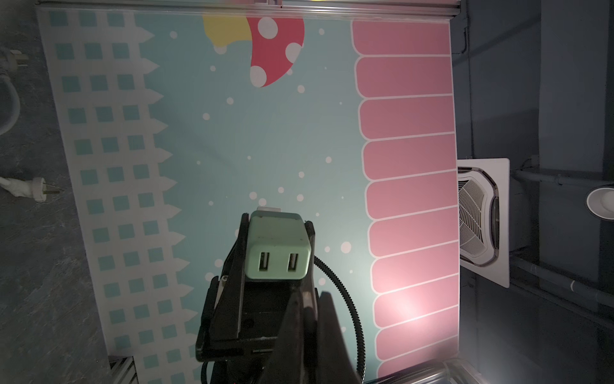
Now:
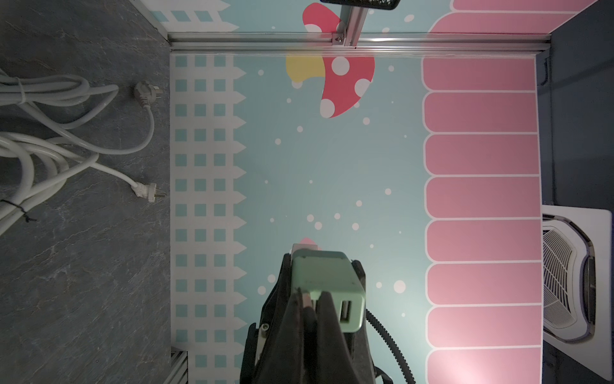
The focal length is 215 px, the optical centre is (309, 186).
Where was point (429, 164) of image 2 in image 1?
[364, 130]
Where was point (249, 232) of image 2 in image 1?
[186, 220]
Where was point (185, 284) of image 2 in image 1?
[116, 287]
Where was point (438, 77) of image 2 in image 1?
[367, 41]
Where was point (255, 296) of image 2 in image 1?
[202, 283]
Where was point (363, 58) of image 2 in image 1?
[292, 19]
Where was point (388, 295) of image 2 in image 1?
[336, 257]
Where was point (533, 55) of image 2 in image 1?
[447, 20]
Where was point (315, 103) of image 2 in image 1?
[243, 71]
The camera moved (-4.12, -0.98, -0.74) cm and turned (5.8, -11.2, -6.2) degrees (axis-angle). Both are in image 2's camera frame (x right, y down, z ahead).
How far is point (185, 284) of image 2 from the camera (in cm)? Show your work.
Match in image 1: (116, 287)
Lens distortion: small, but non-square pixels can throw off triangulation
Estimated depth ≈ 54.6 cm
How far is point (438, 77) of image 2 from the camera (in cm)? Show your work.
Match in image 1: (367, 41)
Lens distortion: small, but non-square pixels can throw off triangulation
Estimated depth ≈ 56.6 cm
